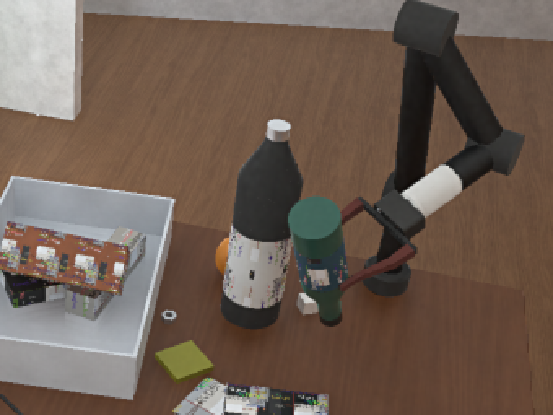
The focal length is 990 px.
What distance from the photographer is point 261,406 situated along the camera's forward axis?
47.30 inches

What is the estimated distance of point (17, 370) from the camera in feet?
4.139

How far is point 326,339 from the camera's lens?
1.440 m

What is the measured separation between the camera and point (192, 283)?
1506 millimetres

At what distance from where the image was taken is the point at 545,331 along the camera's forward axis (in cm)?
258.1

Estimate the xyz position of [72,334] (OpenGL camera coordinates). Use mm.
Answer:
(-286, -177, -1366)

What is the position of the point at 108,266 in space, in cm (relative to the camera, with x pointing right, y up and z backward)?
(-23.1, -8.0, -134.6)

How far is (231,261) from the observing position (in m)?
1.395

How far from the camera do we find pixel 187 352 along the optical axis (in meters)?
1.360

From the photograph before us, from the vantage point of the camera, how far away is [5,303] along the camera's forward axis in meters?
1.401

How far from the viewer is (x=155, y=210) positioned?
1.568 meters

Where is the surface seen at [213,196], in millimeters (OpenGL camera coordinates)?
(-184, 33, -2904)
